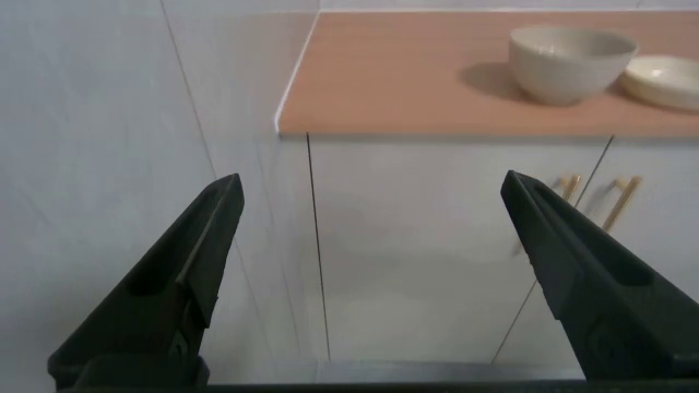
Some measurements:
Operator: hey which is further back, the bowl at (x=571, y=60) or the countertop at (x=416, y=76)
Robot: countertop
Operator: need distance the countertop at (x=416, y=76) to the spot at (x=78, y=82)
(Unit: cm) Round it. Digits only.
Robot: 47
Operator: The spot at (x=433, y=252) — depth in cm? Round it. Digits only.
Robot: 60
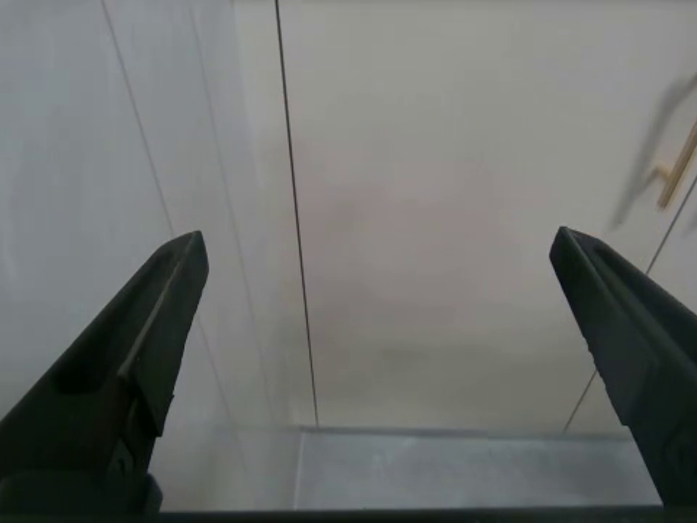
Operator: hey which is further back, the spot at (x=90, y=130) or the white cabinet door at (x=465, y=218)
Robot: white cabinet door at (x=465, y=218)
Operator: need distance the spot at (x=331, y=371) to the white cabinet door at (x=465, y=218)
(Unit: cm) Round it. Digits only.
Robot: 30
Operator: The spot at (x=331, y=371) — depth in cm? Round it. Digits only.
Robot: 67
